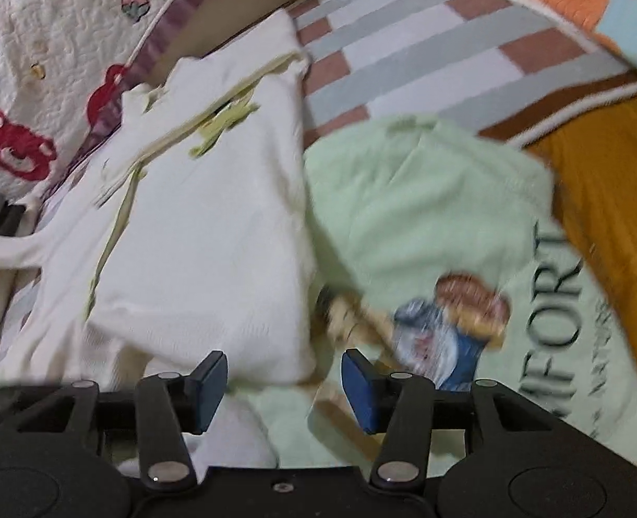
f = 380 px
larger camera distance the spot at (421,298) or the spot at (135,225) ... The spot at (135,225).
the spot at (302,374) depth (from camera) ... 8 in.
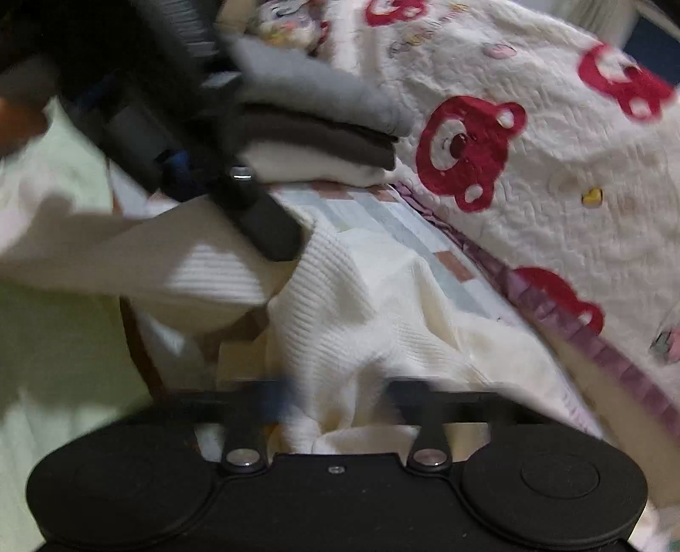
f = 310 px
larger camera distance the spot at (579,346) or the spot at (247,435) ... The spot at (579,346).
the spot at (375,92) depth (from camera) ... 16 in.
